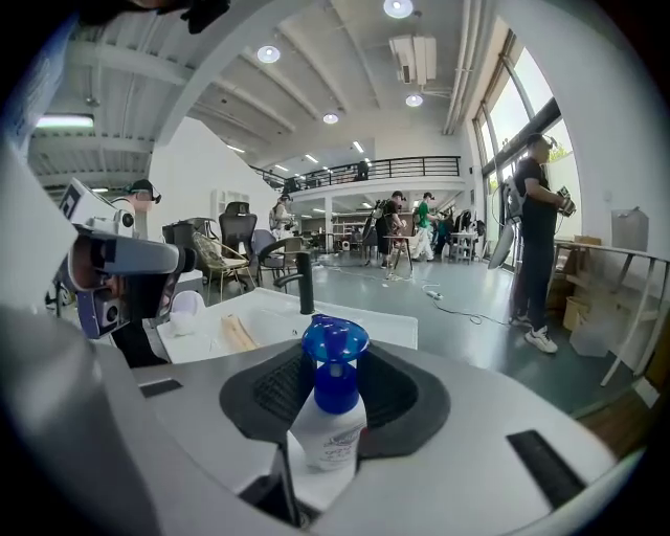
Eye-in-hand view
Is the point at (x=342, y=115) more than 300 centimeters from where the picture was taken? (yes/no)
yes
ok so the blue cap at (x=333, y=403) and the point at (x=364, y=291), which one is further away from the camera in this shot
That would be the point at (x=364, y=291).
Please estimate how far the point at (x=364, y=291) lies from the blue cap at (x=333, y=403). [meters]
Just about 1.937 meters.
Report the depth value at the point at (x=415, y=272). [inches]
About 106.1 inches from the camera.
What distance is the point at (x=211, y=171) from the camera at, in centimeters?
Roughly 290.0 centimeters.
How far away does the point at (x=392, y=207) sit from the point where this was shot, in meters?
Maybe 2.771 meters.
